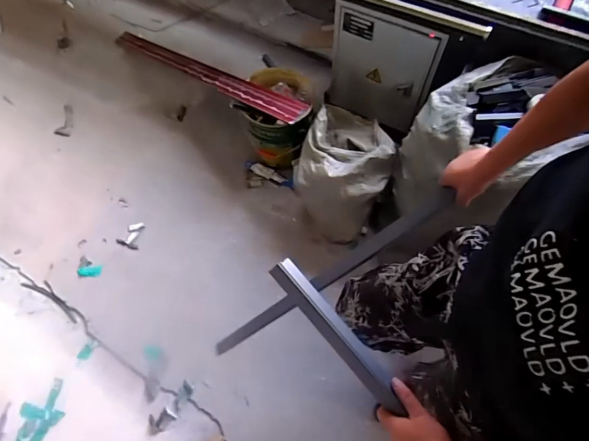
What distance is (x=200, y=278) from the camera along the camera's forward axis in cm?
158.5

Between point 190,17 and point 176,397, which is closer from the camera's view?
point 176,397

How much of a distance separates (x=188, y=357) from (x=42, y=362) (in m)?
0.56

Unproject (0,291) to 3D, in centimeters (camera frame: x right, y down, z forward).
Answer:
(-124.7, 30.2, 156.9)

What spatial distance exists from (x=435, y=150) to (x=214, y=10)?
2.02 m

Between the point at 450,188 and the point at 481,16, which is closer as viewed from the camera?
the point at 450,188

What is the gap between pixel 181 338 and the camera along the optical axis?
4.751ft

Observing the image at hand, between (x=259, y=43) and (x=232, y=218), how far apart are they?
44.42 inches

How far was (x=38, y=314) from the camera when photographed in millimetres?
1497

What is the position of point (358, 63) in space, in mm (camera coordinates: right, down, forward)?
(254, -626, 1472)

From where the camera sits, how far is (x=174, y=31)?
83.61 inches

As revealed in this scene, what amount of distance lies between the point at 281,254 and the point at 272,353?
1.338 ft

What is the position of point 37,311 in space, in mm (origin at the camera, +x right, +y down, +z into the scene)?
(-1045, 372, 1505)

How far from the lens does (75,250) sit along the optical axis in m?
1.61

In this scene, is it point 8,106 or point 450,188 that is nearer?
point 450,188

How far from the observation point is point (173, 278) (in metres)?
1.58

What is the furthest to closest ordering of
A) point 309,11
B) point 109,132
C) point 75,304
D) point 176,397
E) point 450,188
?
point 309,11 → point 109,132 → point 75,304 → point 176,397 → point 450,188

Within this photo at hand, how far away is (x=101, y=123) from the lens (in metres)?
1.93

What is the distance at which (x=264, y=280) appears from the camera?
61.87 inches

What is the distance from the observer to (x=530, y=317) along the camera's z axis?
0.896ft

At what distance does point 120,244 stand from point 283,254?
717 mm

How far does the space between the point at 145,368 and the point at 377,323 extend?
3.334ft

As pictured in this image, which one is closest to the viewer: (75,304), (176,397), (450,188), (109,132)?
(450,188)
